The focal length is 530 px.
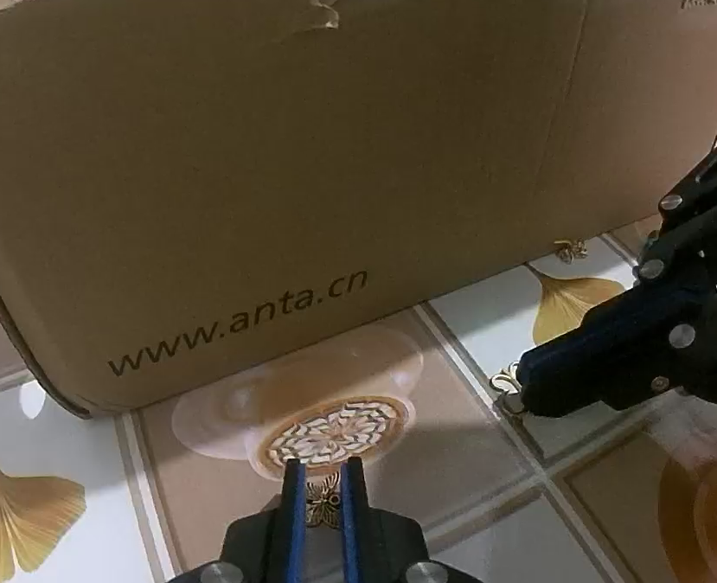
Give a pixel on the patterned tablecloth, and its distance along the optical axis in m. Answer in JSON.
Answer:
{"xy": [18, 418], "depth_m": 0.140}

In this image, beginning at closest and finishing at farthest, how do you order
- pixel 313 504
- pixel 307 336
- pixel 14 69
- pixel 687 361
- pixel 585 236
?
pixel 14 69 < pixel 687 361 < pixel 313 504 < pixel 307 336 < pixel 585 236

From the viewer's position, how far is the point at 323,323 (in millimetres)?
161

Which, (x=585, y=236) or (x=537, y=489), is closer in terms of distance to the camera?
(x=537, y=489)

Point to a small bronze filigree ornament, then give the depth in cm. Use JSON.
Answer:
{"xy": [323, 509], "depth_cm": 12.6}

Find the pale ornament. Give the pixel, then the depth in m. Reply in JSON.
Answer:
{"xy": [508, 381], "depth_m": 0.157}

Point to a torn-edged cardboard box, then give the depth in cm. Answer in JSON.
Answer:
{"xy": [278, 184], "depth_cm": 11.9}

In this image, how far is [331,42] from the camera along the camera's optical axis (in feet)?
0.330

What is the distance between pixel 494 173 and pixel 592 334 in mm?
55

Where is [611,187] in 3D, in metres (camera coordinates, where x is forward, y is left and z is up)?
(0.194, -0.101, 0.043)

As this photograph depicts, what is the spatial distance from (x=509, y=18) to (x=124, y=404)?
147 mm

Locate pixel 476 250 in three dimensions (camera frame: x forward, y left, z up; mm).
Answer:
(176, -40, 14)

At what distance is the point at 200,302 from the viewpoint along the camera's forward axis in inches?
5.16

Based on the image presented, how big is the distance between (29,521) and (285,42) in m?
0.136

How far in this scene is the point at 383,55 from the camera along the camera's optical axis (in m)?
0.109

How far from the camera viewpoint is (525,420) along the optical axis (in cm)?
14.7

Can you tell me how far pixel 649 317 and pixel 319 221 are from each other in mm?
87

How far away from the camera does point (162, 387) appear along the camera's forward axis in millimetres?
144

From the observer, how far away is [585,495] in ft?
0.421

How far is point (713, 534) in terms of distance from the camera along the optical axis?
0.379ft

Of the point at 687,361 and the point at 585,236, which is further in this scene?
the point at 585,236
